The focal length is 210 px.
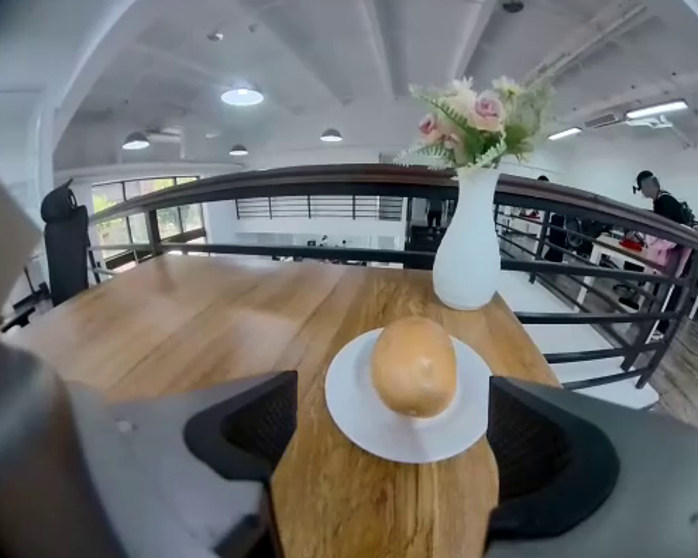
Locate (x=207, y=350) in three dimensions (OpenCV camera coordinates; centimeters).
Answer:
(-17.4, 8.6, 24.0)

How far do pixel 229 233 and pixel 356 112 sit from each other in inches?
191.43

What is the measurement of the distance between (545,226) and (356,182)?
79.78 inches

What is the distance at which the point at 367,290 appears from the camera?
0.367m

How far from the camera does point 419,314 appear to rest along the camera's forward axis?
288 mm

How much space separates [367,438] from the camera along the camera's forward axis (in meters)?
0.134

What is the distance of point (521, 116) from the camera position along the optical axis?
15.1 centimetres

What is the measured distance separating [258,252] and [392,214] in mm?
4771

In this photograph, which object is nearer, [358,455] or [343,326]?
[358,455]

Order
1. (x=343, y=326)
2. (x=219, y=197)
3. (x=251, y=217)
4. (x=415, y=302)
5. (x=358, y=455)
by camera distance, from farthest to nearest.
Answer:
(x=251, y=217) > (x=219, y=197) > (x=415, y=302) > (x=343, y=326) > (x=358, y=455)

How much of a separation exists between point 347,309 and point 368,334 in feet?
0.262

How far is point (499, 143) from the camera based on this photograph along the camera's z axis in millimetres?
162

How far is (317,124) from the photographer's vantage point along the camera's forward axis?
4516mm

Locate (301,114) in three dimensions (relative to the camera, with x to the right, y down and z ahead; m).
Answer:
(-1.290, -3.864, 4.360)

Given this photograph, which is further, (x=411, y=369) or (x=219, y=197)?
(x=219, y=197)

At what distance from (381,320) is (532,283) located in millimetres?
2437

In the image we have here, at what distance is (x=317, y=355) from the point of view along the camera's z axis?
0.755 ft

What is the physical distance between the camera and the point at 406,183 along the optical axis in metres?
0.463

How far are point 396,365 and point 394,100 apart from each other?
5763 millimetres

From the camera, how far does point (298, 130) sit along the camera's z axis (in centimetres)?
460.0

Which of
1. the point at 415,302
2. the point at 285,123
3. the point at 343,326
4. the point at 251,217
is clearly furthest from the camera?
the point at 251,217

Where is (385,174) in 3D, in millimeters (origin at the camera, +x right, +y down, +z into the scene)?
(81, -250, 467)

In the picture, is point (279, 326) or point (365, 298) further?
point (365, 298)
